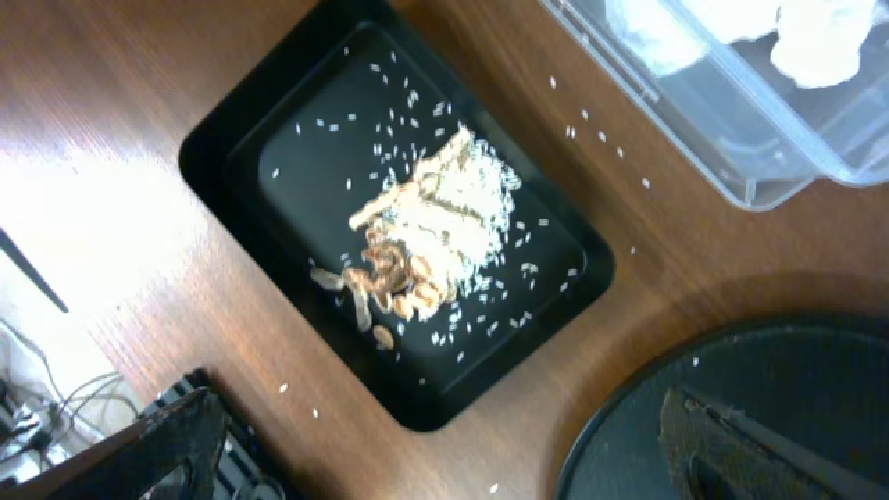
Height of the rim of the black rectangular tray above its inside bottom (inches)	1 inch
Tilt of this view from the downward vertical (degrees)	6 deg
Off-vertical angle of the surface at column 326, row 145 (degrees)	90 deg
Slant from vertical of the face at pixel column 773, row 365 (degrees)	88 deg
